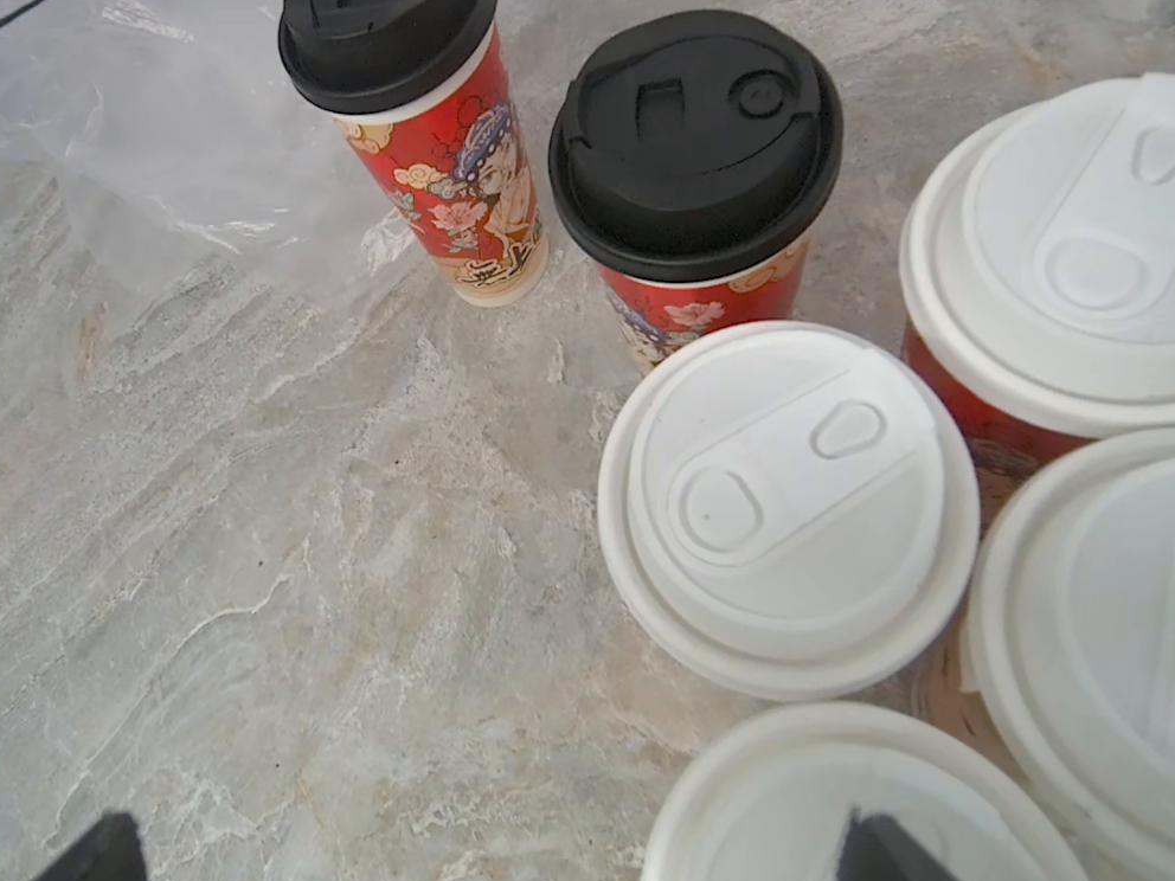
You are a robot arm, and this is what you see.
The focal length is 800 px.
**To grasp the white lid at (784, 471), what opening width is needed?**
8.8 cm

